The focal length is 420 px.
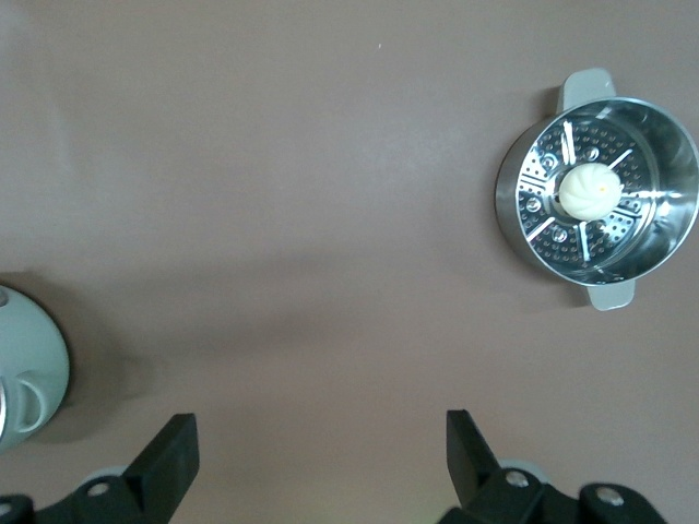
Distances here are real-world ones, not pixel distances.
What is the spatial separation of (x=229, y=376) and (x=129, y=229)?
10.24 inches

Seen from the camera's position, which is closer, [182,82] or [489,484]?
[489,484]

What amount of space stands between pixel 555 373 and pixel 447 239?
10.56 inches

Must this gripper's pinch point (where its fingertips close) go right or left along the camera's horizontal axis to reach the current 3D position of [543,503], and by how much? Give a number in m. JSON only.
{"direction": "right", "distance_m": 0.056}

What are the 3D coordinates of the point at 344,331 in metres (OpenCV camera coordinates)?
(-0.011, 0.100, 0.628)

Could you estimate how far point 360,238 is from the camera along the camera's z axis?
606 millimetres

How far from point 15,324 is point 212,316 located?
0.251 meters

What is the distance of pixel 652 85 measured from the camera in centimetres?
57.5

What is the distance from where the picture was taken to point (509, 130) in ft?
1.914

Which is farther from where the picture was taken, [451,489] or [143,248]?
[451,489]

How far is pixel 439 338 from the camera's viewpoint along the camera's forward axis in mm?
630

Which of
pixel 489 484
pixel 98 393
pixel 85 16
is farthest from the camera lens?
pixel 98 393

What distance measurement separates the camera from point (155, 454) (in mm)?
123

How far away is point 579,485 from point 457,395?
25.5 cm

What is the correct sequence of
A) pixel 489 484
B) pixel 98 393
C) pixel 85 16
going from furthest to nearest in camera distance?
1. pixel 98 393
2. pixel 85 16
3. pixel 489 484

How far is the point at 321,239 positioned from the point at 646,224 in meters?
0.463

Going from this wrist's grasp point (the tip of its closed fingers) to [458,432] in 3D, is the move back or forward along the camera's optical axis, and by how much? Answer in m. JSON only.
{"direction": "back", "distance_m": 0.025}

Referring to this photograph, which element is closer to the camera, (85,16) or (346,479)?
(85,16)

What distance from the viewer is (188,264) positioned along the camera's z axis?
613mm

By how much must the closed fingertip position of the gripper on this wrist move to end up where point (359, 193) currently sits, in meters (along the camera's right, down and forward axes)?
(0.022, -0.158, 0.433)

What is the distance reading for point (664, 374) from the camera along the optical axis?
64.1cm

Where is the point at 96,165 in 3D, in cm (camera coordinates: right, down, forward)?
(-36.1, -13.9, 59.1)

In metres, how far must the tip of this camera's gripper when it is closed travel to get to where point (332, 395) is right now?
0.501

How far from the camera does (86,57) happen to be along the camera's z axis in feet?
1.868

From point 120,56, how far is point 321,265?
1.298ft

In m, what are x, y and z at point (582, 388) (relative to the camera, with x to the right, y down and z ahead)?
(0.353, 0.191, 0.643)

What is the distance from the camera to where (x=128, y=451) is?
65.8cm
